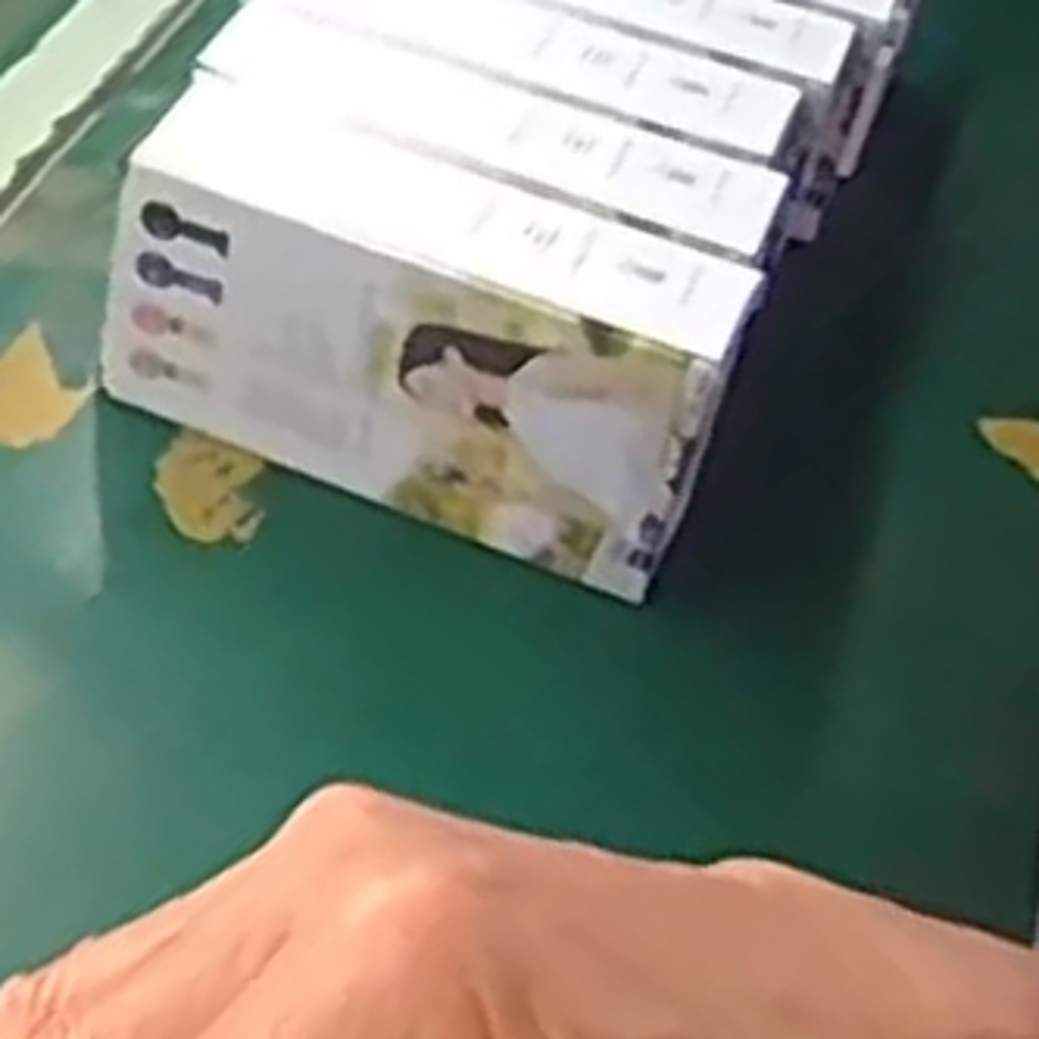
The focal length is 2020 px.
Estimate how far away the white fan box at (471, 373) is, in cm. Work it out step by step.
Opposite edges: (117, 232), (708, 444)
True size ≈ 19.6 cm
Size in the image = √((708 − 117)² + (444 − 232)²) = 628 px
Depth = focal length × true size ÷ size in the image = 2020 × 19.6 ÷ 628 = 63.0 cm
